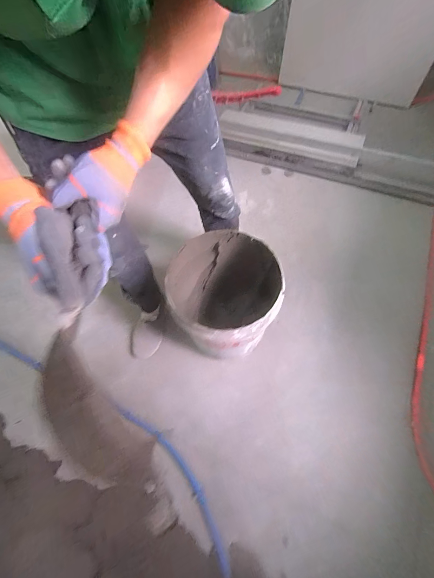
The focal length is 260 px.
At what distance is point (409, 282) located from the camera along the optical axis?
1.016m

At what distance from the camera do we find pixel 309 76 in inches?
61.52

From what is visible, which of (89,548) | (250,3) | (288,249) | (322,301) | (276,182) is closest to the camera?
(250,3)

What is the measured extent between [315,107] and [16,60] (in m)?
1.594

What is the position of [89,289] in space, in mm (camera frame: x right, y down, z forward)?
(-137, 1, 285)

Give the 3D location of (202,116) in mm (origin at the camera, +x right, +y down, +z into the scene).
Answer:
(-29, -347, 531)

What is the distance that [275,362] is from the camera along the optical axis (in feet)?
3.033

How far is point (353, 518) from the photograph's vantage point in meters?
0.669

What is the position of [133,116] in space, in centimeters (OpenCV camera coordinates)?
(-10.0, -20.5, 31.4)

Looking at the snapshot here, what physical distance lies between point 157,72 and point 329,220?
3.675 feet

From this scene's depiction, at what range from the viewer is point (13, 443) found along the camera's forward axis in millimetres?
839

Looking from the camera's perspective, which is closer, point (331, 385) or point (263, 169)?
point (331, 385)

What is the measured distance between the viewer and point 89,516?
2.404ft

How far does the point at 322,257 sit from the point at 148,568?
3.820 ft

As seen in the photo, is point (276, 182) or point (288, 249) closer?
point (288, 249)

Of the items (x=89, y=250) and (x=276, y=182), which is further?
(x=276, y=182)

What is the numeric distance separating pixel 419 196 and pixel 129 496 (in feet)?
5.259

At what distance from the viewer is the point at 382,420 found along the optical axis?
0.792 metres

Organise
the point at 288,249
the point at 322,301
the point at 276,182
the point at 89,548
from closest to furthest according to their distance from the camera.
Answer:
1. the point at 89,548
2. the point at 322,301
3. the point at 288,249
4. the point at 276,182

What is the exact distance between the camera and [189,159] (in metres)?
0.598

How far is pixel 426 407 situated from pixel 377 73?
5.539 feet

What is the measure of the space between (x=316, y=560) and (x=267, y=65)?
2335mm

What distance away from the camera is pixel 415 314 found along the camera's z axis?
0.930 meters
